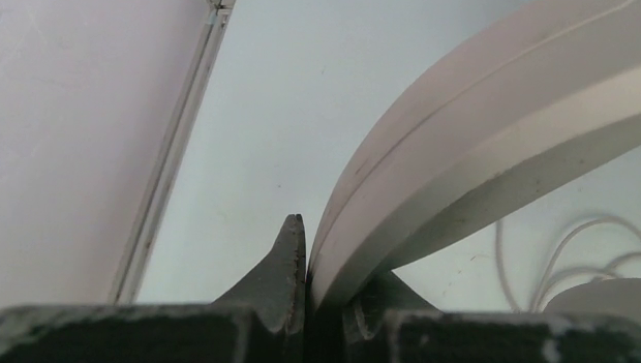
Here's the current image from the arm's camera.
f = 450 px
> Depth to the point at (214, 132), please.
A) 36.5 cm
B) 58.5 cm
B)
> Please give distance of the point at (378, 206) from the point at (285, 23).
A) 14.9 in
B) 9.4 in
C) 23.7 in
C)
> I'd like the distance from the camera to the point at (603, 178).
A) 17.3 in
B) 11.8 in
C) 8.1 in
A)
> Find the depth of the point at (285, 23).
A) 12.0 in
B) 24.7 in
B)
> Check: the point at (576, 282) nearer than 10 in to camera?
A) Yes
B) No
B)
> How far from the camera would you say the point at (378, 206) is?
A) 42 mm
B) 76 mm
B)
